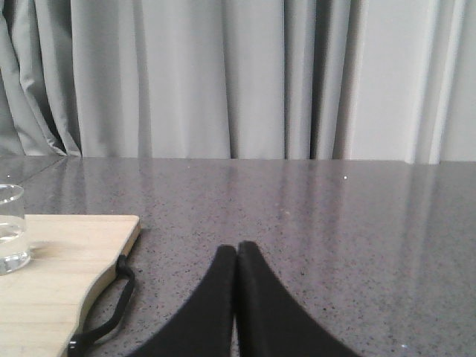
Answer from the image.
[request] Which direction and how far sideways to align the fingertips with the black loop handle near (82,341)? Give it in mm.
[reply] left: 99 millimeters
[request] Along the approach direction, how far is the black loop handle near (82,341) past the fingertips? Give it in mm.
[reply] around 80 millimeters
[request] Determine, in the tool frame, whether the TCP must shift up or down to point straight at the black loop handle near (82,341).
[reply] down
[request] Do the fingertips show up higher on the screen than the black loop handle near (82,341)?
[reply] yes
